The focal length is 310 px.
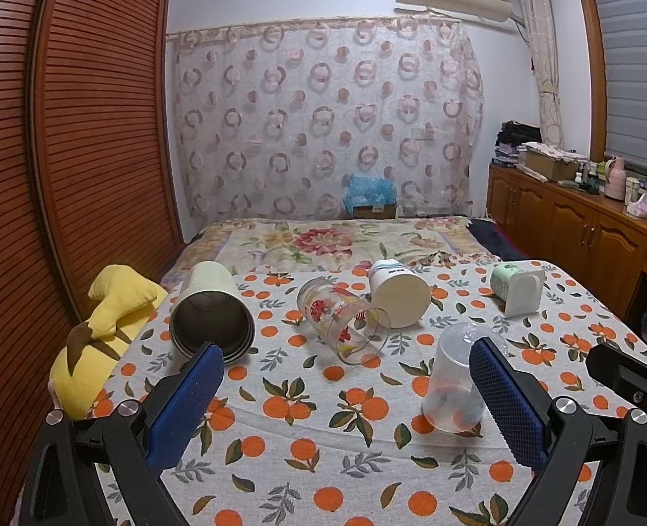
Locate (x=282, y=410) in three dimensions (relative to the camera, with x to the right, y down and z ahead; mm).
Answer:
(-40, 135, 257)

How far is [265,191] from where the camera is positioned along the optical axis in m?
2.202

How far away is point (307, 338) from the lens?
35.2 centimetres

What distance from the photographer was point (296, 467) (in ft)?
0.661

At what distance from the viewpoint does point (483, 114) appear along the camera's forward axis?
190.5 centimetres

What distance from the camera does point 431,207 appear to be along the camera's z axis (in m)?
2.185

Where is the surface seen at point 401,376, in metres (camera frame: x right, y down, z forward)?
(0.076, 0.114, 0.284)

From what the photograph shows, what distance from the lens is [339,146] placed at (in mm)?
2075

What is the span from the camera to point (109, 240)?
2.718 ft

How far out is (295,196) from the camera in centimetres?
222.0

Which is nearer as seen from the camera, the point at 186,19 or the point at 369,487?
the point at 369,487

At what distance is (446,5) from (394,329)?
2.393 metres

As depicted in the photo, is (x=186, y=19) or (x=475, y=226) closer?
(x=475, y=226)

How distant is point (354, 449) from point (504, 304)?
296mm

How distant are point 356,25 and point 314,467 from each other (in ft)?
7.767

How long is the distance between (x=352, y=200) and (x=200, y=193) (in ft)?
3.828

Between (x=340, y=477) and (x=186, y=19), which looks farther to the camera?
(x=186, y=19)

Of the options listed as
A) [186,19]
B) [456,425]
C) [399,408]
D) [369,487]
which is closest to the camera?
[369,487]

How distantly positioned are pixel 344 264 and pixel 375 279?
31.12 inches

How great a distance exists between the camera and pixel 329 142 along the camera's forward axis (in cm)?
206.4

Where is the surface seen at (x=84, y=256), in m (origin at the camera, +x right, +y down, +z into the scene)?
(-0.709, -0.015, 0.696)

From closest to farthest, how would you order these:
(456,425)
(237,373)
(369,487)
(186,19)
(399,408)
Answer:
(369,487), (456,425), (399,408), (237,373), (186,19)

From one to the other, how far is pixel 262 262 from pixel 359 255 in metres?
0.381
